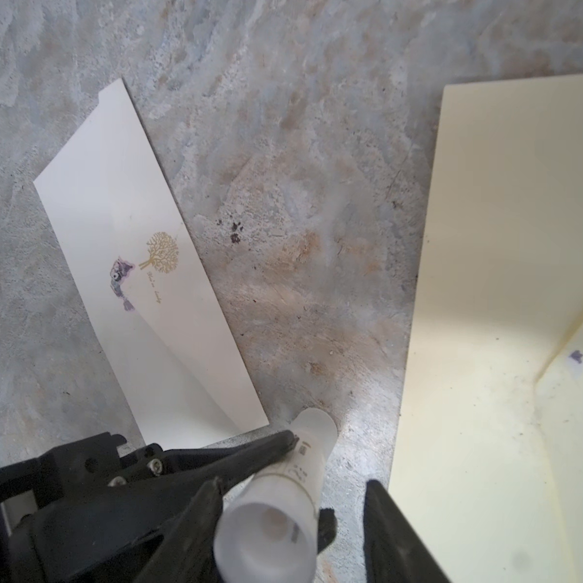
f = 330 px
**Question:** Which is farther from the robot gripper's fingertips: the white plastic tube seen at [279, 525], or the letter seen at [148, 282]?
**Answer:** letter

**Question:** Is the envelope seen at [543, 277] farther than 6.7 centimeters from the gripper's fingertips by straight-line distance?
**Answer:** Yes

